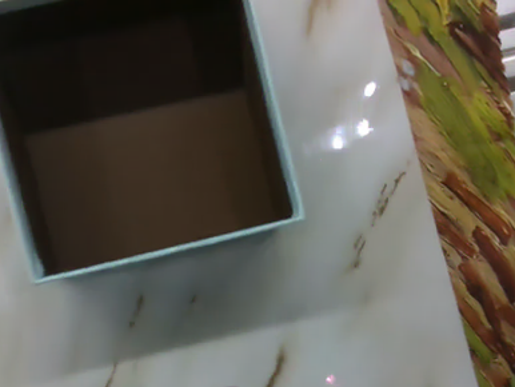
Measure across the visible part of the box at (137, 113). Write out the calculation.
Actual span ≈ 14.7 cm
Endpoints: (2, 147), (269, 81)
Apparent span = sqrt((269 - 2)^2 + (147 - 81)^2) = 275 px
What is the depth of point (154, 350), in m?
0.379
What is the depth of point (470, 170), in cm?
38.7
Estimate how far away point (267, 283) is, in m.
0.382
